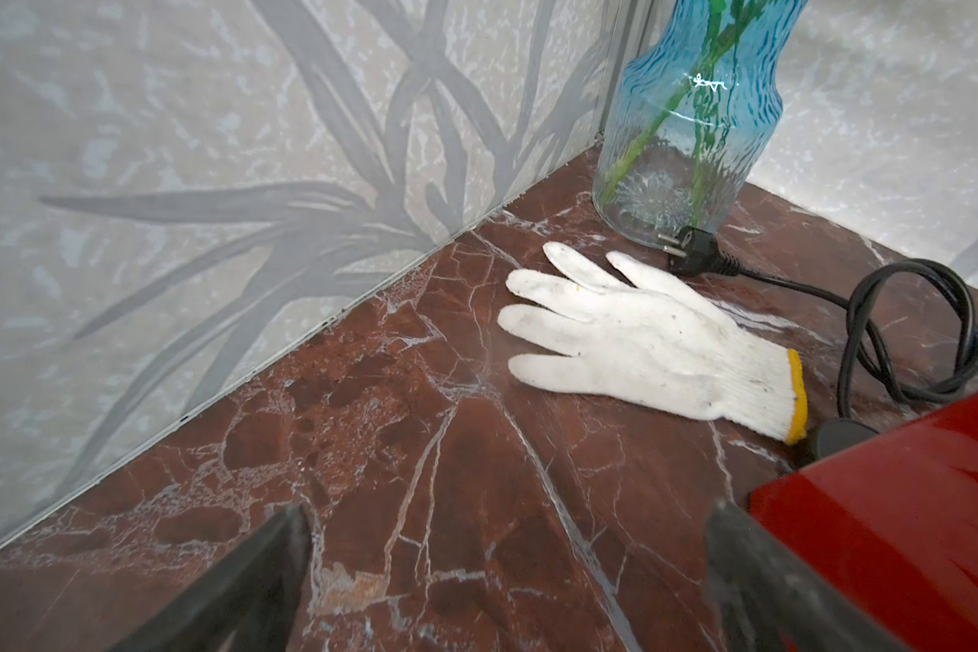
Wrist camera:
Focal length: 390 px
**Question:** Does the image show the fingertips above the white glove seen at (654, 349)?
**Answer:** Nope.

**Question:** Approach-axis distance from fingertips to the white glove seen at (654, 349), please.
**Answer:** The fingertips would come level with the white glove seen at (654, 349) after a forward move of 169 mm.

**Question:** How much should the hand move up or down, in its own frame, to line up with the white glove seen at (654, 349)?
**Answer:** The up/down offset of the white glove seen at (654, 349) from the tool axis, in gripper coordinates, is 65 mm down.

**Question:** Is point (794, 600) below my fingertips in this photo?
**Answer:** Yep.

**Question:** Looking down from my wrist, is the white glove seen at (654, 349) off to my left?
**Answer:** Nope.

